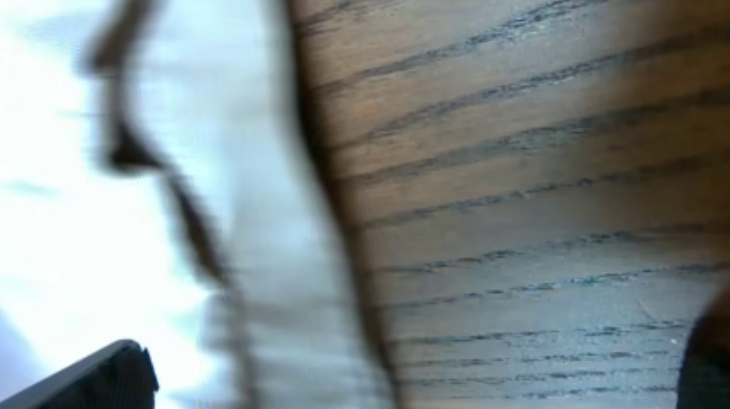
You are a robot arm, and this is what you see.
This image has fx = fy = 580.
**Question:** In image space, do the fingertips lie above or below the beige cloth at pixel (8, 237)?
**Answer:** below

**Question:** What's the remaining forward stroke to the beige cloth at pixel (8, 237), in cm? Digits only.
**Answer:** 5.7

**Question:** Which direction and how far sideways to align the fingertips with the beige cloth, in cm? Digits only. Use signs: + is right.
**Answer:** -10.9

